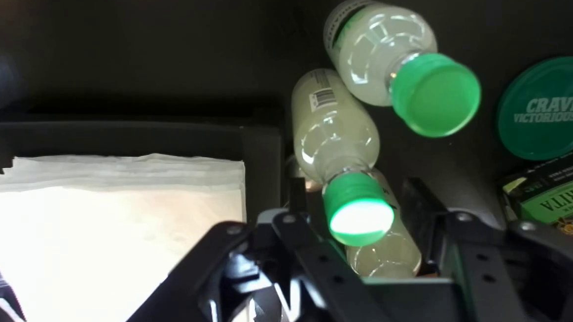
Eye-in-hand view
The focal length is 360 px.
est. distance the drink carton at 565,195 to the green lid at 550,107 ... 0.07 m
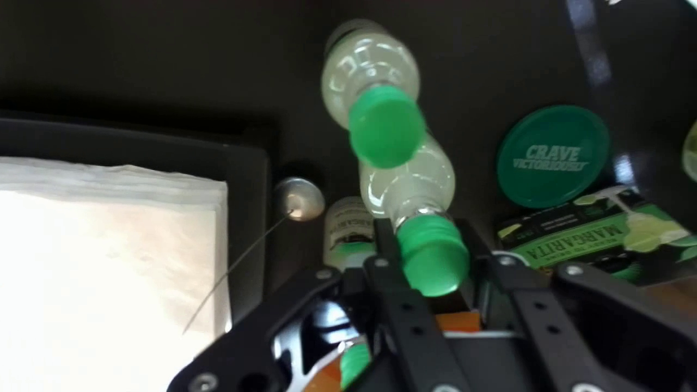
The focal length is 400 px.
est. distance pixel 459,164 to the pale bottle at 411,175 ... 0.16 m
